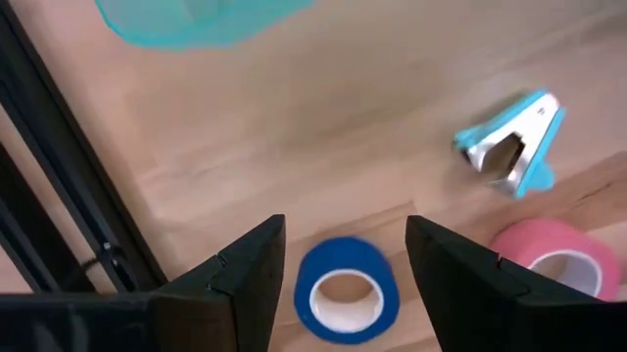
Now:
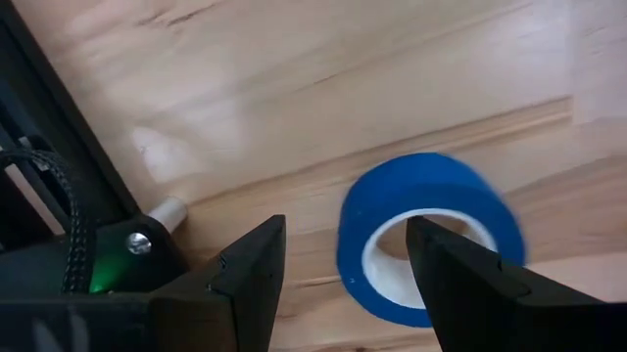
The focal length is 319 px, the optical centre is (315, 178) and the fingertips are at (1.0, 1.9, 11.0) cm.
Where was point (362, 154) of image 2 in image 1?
[307, 240]
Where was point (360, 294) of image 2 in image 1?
[308, 326]
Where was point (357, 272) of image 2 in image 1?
[307, 310]
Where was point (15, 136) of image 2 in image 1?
[101, 242]
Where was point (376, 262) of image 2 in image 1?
[320, 304]
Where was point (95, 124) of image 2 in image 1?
[144, 233]
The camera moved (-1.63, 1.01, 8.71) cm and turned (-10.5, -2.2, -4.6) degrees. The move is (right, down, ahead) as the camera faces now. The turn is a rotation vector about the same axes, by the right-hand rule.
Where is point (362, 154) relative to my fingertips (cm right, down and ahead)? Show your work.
In image 1: (307, 240)
Lens distortion: small
With the camera's turn undone = (307, 240) rotated by (10.5, 2.2, 4.6) degrees = (317, 180)
Parallax in x = 317 - 362 = -45 px
Pixels from centre = 317 - 315 = 2 px
Depth = (focal length · move right - pixels from centre · move ahead) / parallax = (319 · (-1.63) - 2 · 8.71) / (-45) = (-519.97 - 17.42) / (-45) = -537.39 / (-45) = 11.9 cm
Right of the camera = (x - centre x) · depth / focal length = (362 - 315) · 11.9 / 319 = 1.8 cm
Down from the camera = (y - centre y) · depth / focal length = (154 - 178) · 11.9 / 319 = -0.9 cm
Offset = (right, down, depth) - fingertips = (1.8, -0.9, 11.9) - (1.0, 1.9, 11.0) = (0.8, -2.8, 0.9) cm
Between the fingers? no
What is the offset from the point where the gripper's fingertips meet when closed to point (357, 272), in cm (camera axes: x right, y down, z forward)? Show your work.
In image 1: (307, 310)
Lens distortion: small
With the camera's turn undone = (307, 310) rotated by (10.5, 2.2, 4.6) degrees = (312, 245)
Parallax in x = 312 - 357 = -45 px
Pixels from centre = 312 - 315 = -3 px
Depth = (focal length · move right - pixels from centre · move ahead) / parallax = (319 · (-1.63) - (-3) · 8.71) / (-45) = (-519.97 - (-26.13)) / (-45) = -493.84 / (-45) = 11.0 cm
Right of the camera = (x - centre x) · depth / focal length = (357 - 315) · 11.0 / 319 = 1.4 cm
Down from the camera = (y - centre y) · depth / focal length = (272 - 178) · 11.0 / 319 = 3.2 cm
Offset = (right, down, depth) - fingertips = (1.4, 3.2, 11.0) - (1.0, 1.9, 11.0) = (0.4, 1.3, 0.0) cm
Between the fingers? maybe
